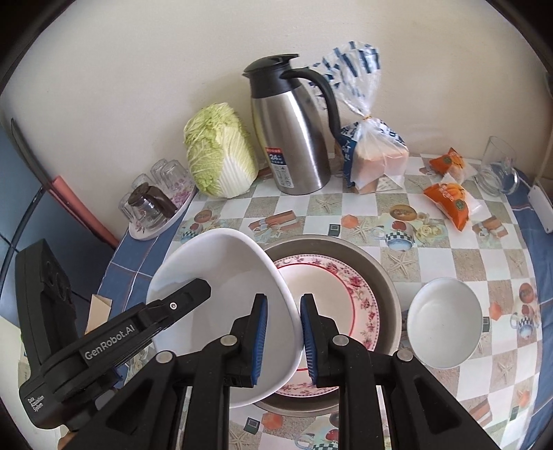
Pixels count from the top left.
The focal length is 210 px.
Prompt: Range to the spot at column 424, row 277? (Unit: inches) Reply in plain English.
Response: The distance between the lens and the spot at column 424, row 277 is 10.4 in.

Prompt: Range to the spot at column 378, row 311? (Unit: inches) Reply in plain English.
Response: The distance between the lens and the spot at column 378, row 311 is 8.5 in.

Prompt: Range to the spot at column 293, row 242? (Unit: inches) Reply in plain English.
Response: The distance between the lens and the spot at column 293, row 242 is 11.8 in.

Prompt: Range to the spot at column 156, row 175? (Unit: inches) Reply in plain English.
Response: The distance between the lens and the spot at column 156, row 175 is 21.1 in.

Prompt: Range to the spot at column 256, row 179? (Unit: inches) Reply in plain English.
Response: The distance between the lens and the spot at column 256, row 179 is 19.9 in.

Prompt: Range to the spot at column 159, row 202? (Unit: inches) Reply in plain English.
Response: The distance between the lens and the spot at column 159, row 202 is 18.1 in.

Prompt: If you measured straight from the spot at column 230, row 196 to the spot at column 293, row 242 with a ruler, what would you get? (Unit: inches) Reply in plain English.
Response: From the spot at column 230, row 196 to the spot at column 293, row 242 it is 9.0 in.

